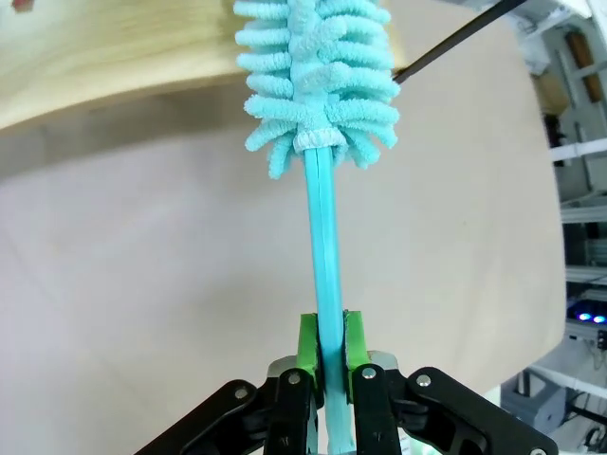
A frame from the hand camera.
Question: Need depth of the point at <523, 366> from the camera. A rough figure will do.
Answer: 18 inches, roughly.

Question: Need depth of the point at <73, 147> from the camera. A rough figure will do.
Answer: 11 inches, roughly.

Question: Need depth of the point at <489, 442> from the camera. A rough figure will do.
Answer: 3 inches, roughly.

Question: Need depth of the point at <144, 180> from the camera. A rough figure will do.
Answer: 12 inches, roughly.

